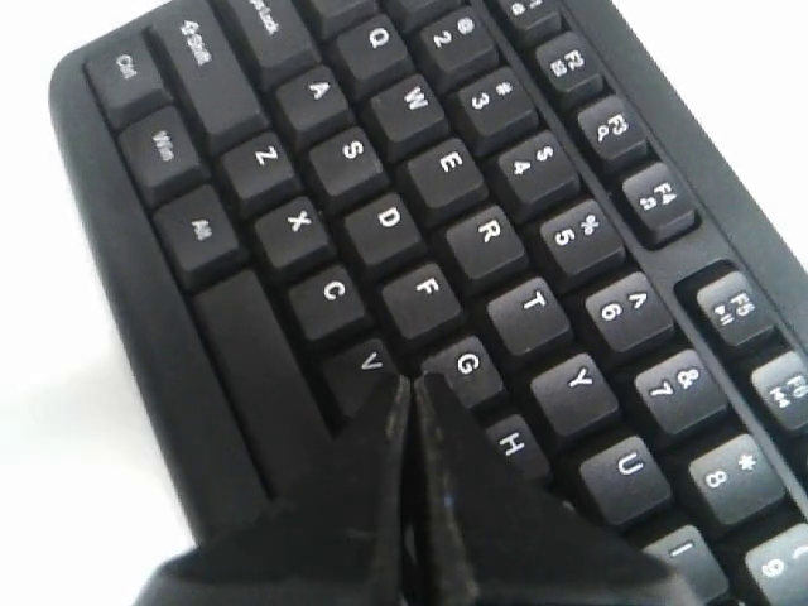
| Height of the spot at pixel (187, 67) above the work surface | 1.6 centimetres |
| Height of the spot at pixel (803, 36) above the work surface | 0.0 centimetres |
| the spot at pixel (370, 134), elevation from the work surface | 1.6 centimetres |
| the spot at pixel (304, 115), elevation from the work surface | 1.7 centimetres |
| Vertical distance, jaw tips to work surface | 2.9 centimetres |
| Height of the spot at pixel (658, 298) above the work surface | 2.1 centimetres |
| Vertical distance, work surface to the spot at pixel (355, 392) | 1.8 centimetres |
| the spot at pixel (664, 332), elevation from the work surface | 2.0 centimetres |
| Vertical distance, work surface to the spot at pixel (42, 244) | 0.0 centimetres |
